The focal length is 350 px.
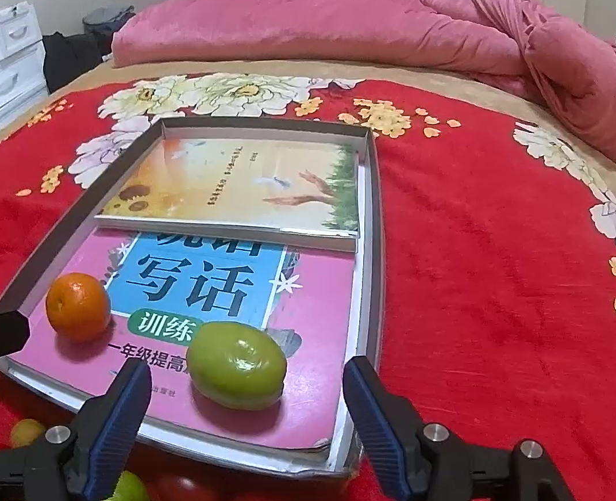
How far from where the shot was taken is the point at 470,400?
0.165m

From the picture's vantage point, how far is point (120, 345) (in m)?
0.180

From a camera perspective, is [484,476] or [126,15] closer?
[484,476]

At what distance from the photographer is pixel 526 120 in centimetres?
46.4

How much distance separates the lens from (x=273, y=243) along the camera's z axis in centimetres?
24.5

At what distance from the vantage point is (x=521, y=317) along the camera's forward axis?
202 mm

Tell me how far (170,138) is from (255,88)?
168 millimetres

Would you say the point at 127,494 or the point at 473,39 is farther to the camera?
the point at 473,39

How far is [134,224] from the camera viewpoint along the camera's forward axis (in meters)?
0.245

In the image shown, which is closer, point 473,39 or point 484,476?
point 484,476

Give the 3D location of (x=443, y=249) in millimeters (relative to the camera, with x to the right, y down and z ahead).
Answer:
(99, -1, 243)

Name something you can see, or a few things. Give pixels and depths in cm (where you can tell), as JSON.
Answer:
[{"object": "shallow grey tray", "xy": [370, 236]}, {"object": "rumpled pink duvet", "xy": [569, 62]}, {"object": "green fruit", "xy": [237, 366], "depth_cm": 14.3}, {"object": "flowered red blanket", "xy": [512, 299], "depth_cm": 21.2}]

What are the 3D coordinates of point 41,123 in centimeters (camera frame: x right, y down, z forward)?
(-41.5, -21.5, 42.1)

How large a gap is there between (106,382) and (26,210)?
22.0cm

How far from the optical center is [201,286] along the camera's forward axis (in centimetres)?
21.5

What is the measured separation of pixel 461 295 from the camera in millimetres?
215

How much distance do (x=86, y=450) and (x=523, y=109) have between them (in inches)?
27.07

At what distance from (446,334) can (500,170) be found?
0.675ft
